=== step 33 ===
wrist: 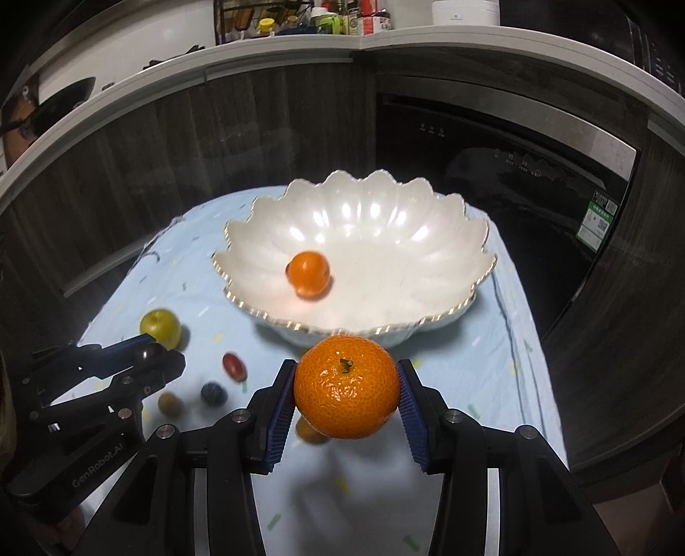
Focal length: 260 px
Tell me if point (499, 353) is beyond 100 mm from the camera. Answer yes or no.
Yes
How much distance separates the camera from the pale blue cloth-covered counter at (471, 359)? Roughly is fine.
210 mm
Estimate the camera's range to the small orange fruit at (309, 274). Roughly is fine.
249 mm
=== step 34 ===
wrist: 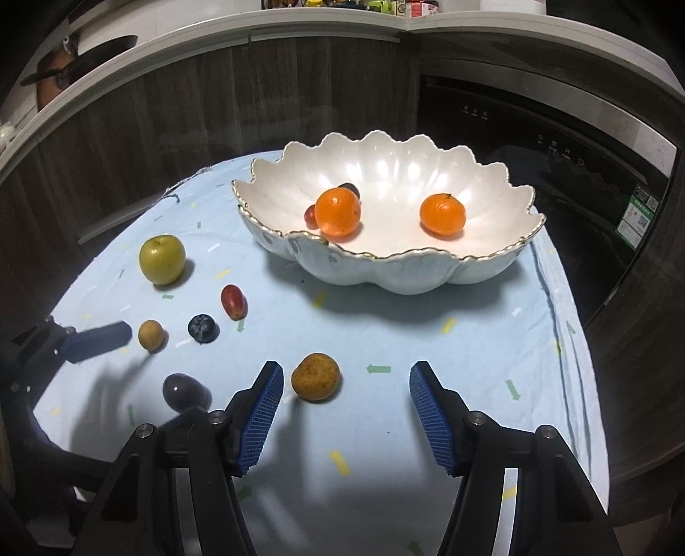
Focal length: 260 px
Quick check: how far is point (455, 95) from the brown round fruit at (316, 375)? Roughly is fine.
595 mm
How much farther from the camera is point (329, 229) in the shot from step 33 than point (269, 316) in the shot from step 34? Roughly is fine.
168 mm
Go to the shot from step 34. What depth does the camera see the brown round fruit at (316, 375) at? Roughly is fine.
134 mm
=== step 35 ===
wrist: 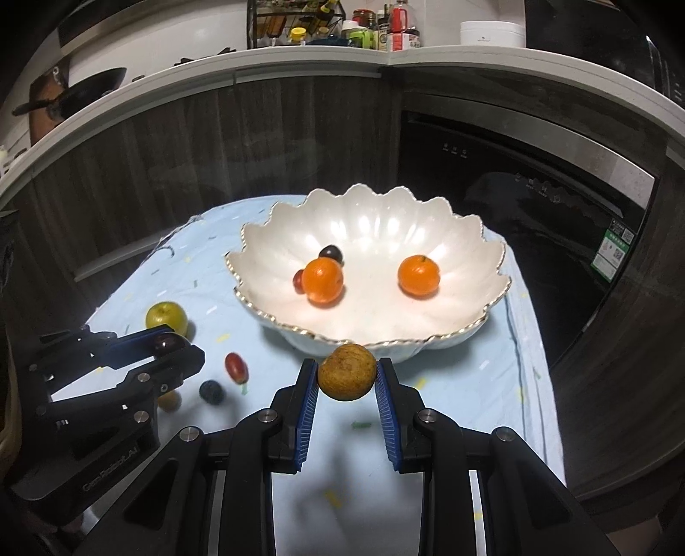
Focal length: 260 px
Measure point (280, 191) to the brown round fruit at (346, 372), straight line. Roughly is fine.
609 mm
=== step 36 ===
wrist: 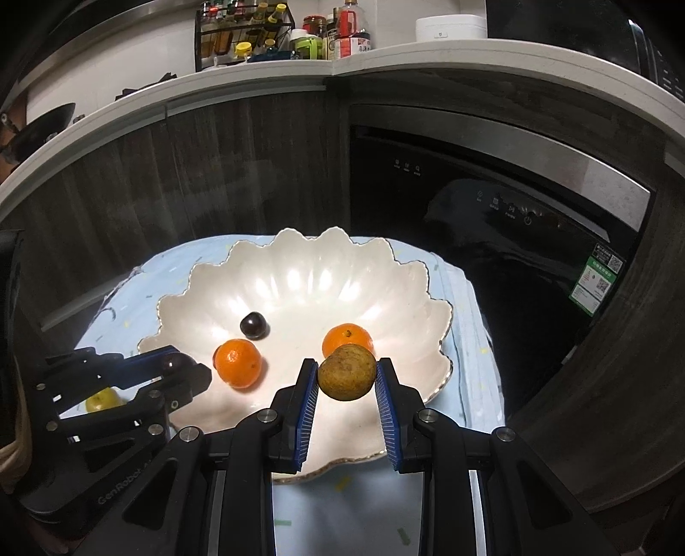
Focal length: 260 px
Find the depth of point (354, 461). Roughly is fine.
127 mm
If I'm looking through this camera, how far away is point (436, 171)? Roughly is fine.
377 mm
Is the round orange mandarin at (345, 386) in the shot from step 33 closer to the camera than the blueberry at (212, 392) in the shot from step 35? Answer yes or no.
Yes
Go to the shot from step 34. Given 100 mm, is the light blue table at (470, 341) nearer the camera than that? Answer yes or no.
No
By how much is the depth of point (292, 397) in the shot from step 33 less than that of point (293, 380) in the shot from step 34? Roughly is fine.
38 mm
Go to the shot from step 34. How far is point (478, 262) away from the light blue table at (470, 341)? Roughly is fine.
59 mm
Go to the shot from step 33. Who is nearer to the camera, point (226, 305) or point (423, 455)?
Point (423, 455)
